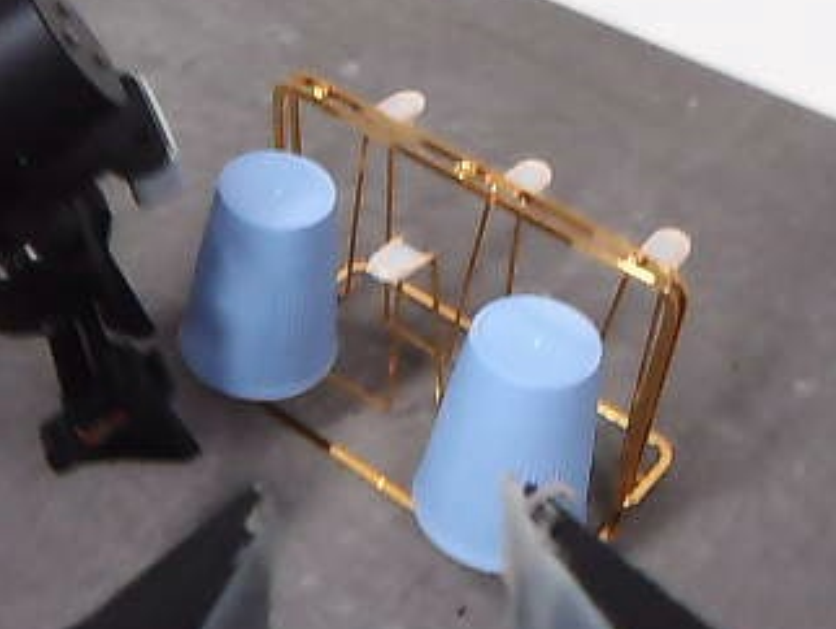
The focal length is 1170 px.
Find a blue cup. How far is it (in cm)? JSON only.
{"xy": [520, 409], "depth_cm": 47.4}
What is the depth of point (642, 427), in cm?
54.1
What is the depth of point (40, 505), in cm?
57.8
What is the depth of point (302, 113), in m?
0.821
